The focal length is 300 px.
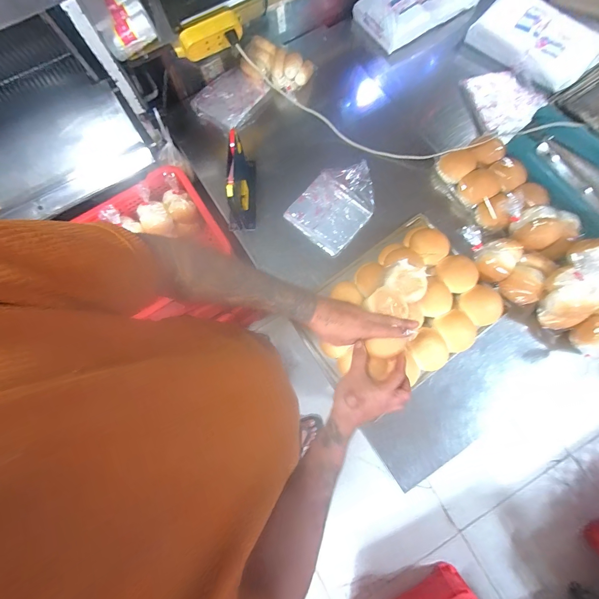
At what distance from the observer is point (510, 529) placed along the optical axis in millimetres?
1253

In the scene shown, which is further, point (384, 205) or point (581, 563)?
point (581, 563)

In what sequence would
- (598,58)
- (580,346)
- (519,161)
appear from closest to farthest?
1. (580,346)
2. (519,161)
3. (598,58)

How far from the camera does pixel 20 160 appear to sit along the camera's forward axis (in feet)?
2.623

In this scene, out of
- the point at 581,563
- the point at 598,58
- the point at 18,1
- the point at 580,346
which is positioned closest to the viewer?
the point at 18,1

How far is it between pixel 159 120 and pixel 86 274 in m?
0.685

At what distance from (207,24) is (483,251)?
83.7cm

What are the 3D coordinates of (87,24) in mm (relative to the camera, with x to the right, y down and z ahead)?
(-409, -529, 572)

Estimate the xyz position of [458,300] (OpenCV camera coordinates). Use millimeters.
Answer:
(365, 2, 684)

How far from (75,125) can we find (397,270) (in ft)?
2.985

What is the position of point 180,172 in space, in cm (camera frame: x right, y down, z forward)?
(-34.8, -37.2, 86.9)

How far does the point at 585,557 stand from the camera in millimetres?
1196

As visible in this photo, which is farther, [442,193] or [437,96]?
[437,96]

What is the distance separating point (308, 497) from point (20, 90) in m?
1.142

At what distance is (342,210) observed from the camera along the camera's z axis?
79.2cm

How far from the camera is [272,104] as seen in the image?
2.961 feet

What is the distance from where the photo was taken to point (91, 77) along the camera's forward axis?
766 millimetres

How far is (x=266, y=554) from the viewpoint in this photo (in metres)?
0.367

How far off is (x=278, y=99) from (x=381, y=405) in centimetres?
90.4

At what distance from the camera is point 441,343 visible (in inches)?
24.66

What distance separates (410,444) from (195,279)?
1.949 ft

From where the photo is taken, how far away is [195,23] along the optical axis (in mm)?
692

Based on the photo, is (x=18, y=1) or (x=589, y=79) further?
(x=589, y=79)
